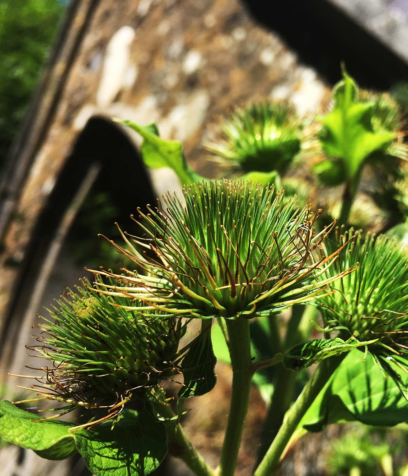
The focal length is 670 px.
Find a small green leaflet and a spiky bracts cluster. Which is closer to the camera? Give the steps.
Small green leaflet: at (349, 134), depth ≈ 14.3 cm
Spiky bracts cluster: at (224, 253), depth ≈ 10.6 cm
Depths: 10.6 < 14.3
Closer to the camera: spiky bracts cluster
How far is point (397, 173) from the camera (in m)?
0.161
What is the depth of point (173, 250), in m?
0.107
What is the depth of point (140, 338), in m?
0.109
